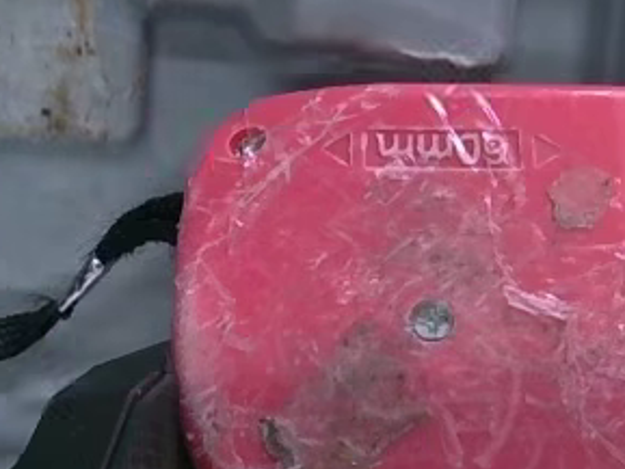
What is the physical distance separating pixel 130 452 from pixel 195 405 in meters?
0.013

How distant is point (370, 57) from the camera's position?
0.367ft

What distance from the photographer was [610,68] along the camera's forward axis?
0.120 meters

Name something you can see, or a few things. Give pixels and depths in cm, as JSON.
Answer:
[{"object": "red tape measure", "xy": [440, 357], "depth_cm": 8.4}]

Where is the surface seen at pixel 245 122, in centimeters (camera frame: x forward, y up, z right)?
(9.4, 1.2, -0.7)

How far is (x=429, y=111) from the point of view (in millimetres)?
93

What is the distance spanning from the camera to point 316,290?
87 mm

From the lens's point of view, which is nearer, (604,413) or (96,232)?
(604,413)

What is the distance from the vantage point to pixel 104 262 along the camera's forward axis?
11.2 centimetres

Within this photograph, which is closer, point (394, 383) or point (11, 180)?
point (394, 383)

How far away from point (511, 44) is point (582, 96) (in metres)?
0.027

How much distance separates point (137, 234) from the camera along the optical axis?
11.2cm

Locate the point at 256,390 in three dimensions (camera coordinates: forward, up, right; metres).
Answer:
(0.085, -0.016, -0.006)

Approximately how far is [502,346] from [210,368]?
3.0 cm

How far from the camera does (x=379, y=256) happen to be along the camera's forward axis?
3.47 inches

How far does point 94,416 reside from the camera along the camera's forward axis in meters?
0.078
